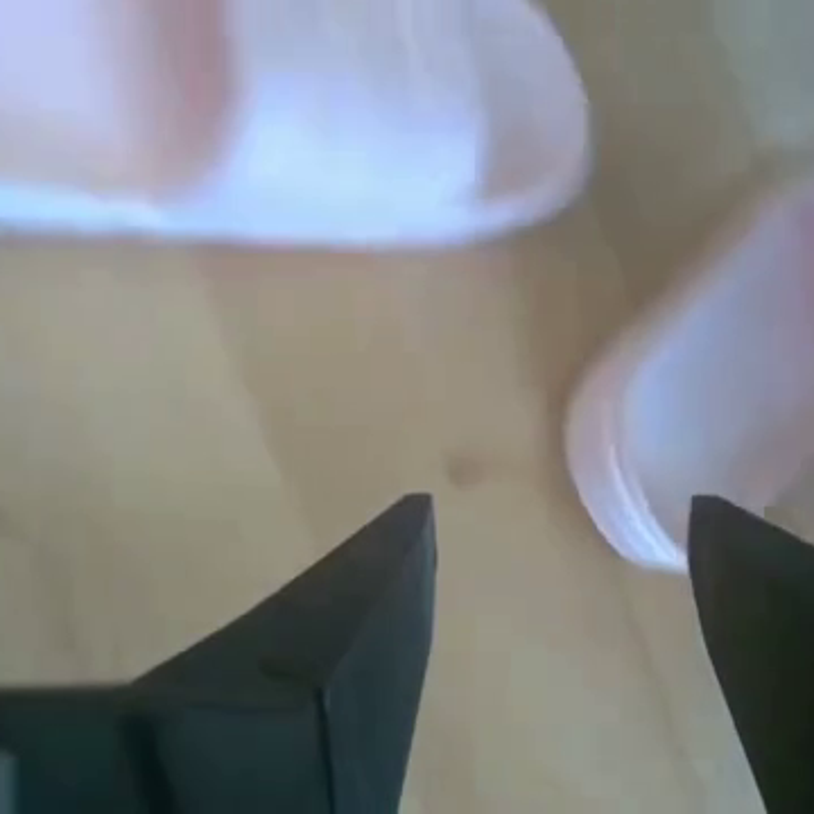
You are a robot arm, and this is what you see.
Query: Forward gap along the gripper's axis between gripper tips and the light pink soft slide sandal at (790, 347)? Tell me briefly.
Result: Estimated 19.2 centimetres.
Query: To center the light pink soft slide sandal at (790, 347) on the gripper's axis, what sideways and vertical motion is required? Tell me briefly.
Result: It's 10.4 centimetres right and 2.6 centimetres down.
